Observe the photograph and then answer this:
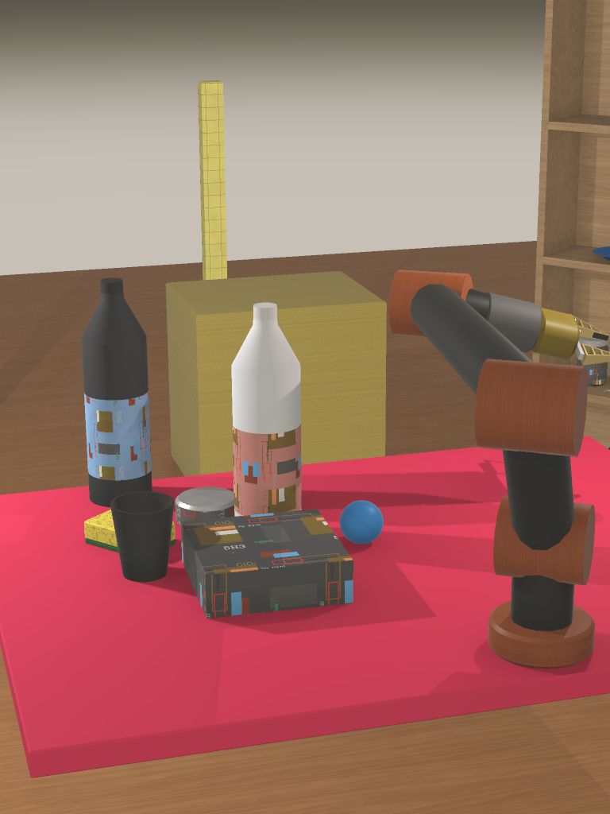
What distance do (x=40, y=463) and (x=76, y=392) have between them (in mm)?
658

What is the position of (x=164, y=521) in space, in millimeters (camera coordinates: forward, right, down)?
(1922, -170, 139)

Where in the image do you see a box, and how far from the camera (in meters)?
(266, 563), 1.852 meters

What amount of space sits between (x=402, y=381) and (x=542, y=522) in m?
3.31

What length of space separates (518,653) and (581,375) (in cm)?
35.2

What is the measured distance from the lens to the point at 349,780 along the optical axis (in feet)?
8.76

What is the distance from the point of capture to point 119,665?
5.658ft

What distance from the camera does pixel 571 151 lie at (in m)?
3.69

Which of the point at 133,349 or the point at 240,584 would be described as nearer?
the point at 240,584

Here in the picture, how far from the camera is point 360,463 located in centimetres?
235.5

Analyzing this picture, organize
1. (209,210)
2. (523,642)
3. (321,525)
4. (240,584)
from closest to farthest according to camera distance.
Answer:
(523,642) → (240,584) → (321,525) → (209,210)

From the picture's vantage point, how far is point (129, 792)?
263.8 cm

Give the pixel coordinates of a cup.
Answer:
(143, 533)

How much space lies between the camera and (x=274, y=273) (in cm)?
645.5

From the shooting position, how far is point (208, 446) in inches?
153.15

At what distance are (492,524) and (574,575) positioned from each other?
17.20 inches

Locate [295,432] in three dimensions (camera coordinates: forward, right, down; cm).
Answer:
(201.7, -1.3, 3.3)

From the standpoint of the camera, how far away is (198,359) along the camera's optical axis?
3.82 meters

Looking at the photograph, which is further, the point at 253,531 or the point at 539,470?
the point at 253,531
